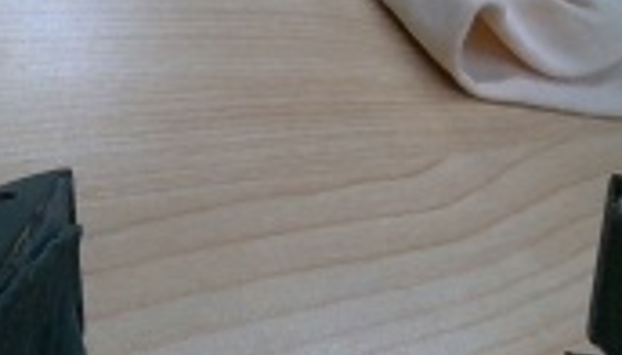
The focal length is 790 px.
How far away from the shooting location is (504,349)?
151mm

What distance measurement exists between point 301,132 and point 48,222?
0.315 ft

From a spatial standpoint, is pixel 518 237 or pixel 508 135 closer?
pixel 518 237

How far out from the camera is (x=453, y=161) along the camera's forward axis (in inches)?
7.32

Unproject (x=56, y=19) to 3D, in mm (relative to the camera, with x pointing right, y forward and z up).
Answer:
(-58, 176, 36)

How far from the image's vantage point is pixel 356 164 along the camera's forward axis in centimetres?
17.4

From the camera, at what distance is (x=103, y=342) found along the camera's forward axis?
0.410 feet

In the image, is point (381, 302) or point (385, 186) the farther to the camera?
point (385, 186)

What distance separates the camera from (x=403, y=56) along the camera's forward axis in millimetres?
209

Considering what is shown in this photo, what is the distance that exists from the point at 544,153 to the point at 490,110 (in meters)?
0.017

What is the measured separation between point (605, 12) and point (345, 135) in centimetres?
9.4

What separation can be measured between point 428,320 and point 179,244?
49mm

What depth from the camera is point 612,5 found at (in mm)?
233

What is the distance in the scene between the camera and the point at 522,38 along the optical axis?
21.0cm

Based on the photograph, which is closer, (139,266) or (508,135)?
(139,266)

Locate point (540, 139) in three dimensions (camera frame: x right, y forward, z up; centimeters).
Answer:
(5.8, 20.3, 0.9)

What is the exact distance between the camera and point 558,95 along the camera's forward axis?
0.213 m

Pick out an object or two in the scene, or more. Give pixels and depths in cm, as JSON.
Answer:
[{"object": "crumpled sock", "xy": [533, 5], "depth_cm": 21.9}]
